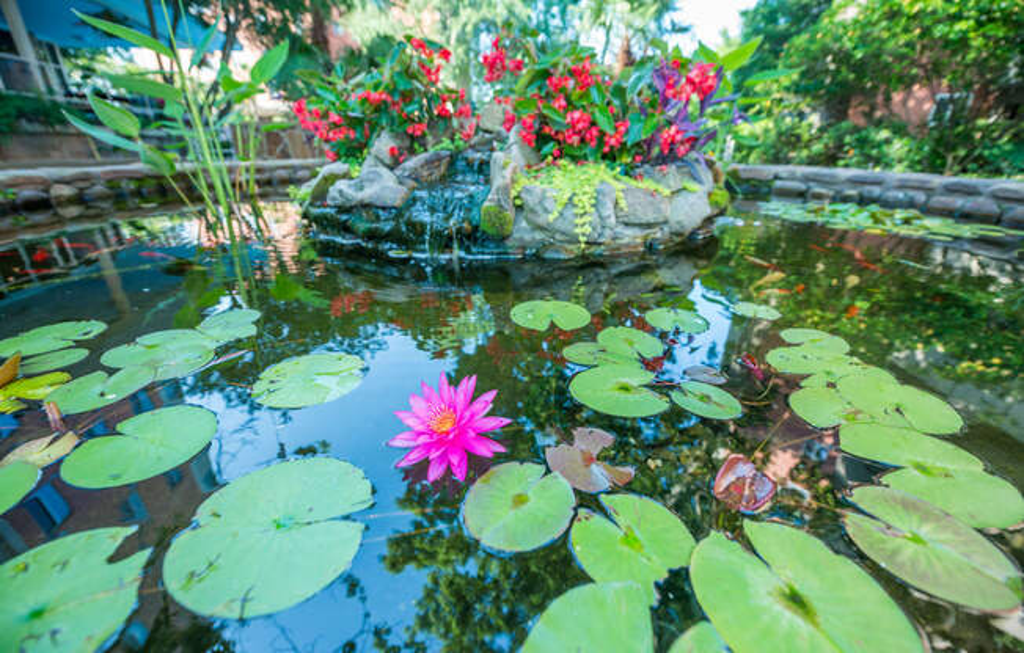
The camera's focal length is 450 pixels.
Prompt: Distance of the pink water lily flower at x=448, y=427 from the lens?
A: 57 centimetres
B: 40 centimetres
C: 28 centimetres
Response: A: 57 centimetres

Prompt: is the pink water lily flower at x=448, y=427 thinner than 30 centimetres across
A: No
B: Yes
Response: B: Yes

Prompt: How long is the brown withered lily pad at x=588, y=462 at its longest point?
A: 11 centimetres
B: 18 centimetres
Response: A: 11 centimetres

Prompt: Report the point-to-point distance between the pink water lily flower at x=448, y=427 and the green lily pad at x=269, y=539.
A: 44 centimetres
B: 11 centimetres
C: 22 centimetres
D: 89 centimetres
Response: C: 22 centimetres

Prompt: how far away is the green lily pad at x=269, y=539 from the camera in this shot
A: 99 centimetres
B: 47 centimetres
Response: B: 47 centimetres

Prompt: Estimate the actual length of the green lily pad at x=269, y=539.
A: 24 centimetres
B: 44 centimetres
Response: A: 24 centimetres

